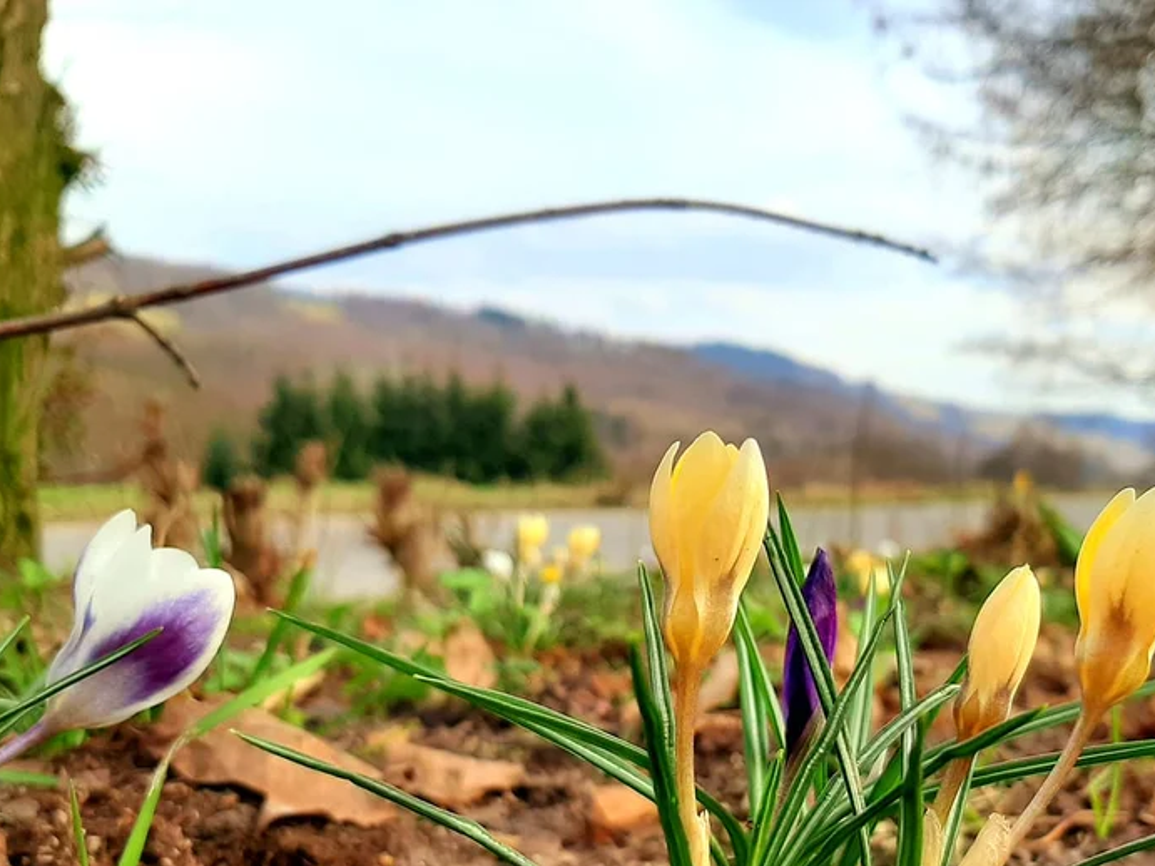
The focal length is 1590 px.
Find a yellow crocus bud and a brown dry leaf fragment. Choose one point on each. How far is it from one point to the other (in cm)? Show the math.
Yellow crocus bud: pixel (706, 540), depth ~ 21.1 cm
Brown dry leaf fragment: pixel (279, 773), depth ~ 41.0 cm
Difference across the image ~ 11.9 cm
Depth difference = 41.0 - 21.1 = 19.9 cm
Straight-line distance = sqrt(difference across the image**2 + depth difference**2) = sqrt(11.9**2 + 19.9**2) = 23.2 cm
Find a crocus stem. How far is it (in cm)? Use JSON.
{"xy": [694, 818], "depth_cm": 22.0}
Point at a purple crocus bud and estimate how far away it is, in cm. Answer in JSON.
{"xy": [127, 616], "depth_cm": 25.1}
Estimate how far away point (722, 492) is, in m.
0.209
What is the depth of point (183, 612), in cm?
25.3
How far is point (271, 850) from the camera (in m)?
0.382
